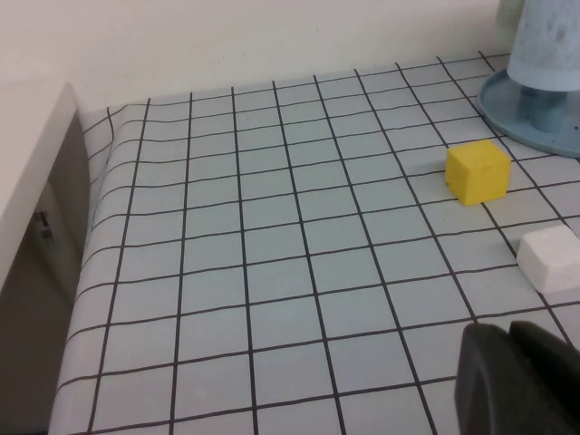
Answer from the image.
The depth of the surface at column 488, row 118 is 59.4 cm.
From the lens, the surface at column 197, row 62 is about 69.5 cm away.
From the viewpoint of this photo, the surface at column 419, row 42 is 72.1 cm away.
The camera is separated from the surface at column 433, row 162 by 54.8 cm.
